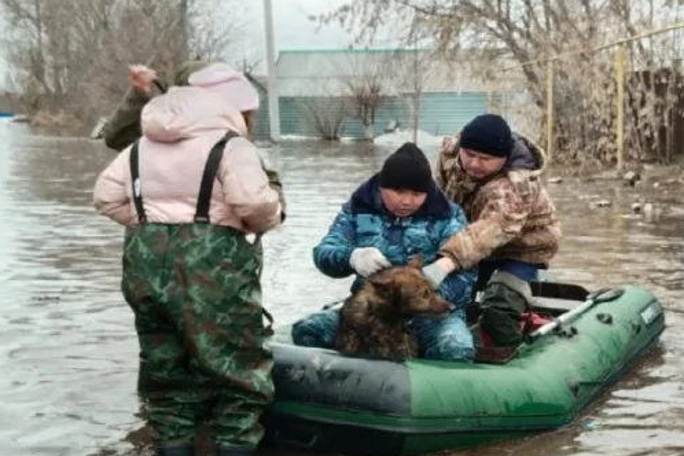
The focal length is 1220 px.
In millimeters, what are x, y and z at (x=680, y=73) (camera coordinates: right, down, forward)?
(5459, -2503, 19584)

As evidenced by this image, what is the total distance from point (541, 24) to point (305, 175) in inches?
245

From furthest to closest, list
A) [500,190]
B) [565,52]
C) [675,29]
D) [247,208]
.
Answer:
[565,52] → [675,29] → [500,190] → [247,208]

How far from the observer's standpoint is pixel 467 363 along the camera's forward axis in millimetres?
5029

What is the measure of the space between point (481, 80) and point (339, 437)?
2226cm

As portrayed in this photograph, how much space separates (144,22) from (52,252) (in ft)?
152

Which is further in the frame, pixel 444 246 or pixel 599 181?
pixel 599 181

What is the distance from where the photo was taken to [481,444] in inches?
188

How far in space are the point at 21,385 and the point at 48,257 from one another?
16.6ft

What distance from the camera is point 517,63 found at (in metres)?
26.4

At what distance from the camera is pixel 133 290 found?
15.0ft

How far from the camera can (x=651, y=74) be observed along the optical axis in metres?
19.7

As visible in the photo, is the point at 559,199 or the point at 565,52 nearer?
the point at 559,199

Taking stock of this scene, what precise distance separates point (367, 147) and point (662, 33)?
69.7 ft

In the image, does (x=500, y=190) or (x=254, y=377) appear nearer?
(x=254, y=377)

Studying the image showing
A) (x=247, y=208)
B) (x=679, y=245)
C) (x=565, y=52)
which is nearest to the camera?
(x=247, y=208)

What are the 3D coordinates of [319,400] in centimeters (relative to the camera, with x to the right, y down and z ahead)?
(-9, 66, 468)

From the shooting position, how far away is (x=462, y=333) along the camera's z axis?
5275 millimetres

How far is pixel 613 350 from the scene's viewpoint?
5.62 meters

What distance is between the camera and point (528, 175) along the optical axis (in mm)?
5745

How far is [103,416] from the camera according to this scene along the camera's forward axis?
5.44 m

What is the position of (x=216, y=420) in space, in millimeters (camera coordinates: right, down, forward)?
(-477, 736, 4679)

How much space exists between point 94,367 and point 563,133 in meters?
17.8
